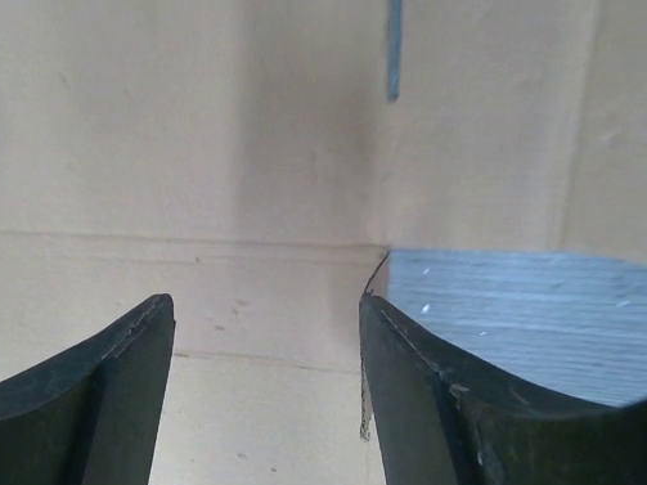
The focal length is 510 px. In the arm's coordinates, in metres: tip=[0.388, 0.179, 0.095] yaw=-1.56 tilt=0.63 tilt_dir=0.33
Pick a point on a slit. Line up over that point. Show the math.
Slit: pixel (392, 18)
Going straight down, the gripper lands at: (302, 237)
Offset right in the picture ~ 0.033 m
Offset up in the picture ~ 0.087 m
Picture right, in the arm's axes = (cos(yaw), sin(yaw)) = (cos(-1.56), sin(-1.56)) = (0.011, -1.000)
Picture up, in the arm's axes = (-sin(yaw), cos(yaw)) = (1.000, 0.011)
Move = offset right * picture right + offset up * picture up = 0.033 * (0.011, -1.000) + 0.087 * (1.000, 0.011) = (0.087, -0.032) m
Goal = tip + move = (0.388, 0.179) + (0.087, -0.032) = (0.475, 0.147) m
Length of the move = sqrt(0.087**2 + (-0.032)**2) = 0.093 m
Already lined up (within 0.02 m)? 0.093 >= 0.02, so no
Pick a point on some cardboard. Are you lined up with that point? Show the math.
Cardboard: pixel (149, 135)
Going straight down, the gripper lands at: (302, 237)
Offset right in the picture ~ -0.067 m
Offset up in the picture ~ 0.043 m
Picture right, in the arm's axes = (cos(yaw), sin(yaw)) = (cos(-1.56), sin(-1.56)) = (0.011, -1.000)
Picture up, in the arm's axes = (-sin(yaw), cos(yaw)) = (1.000, 0.011)
Move = offset right * picture right + offset up * picture up = -0.067 * (0.011, -1.000) + 0.043 * (1.000, 0.011) = (0.042, 0.067) m
Goal = tip + move = (0.388, 0.179) + (0.042, 0.067) = (0.430, 0.246) m
Length of the move = sqrt(0.042**2 + 0.067**2) = 0.079 m
Lined up (within 0.02 m)? 0.079 >= 0.02, so no
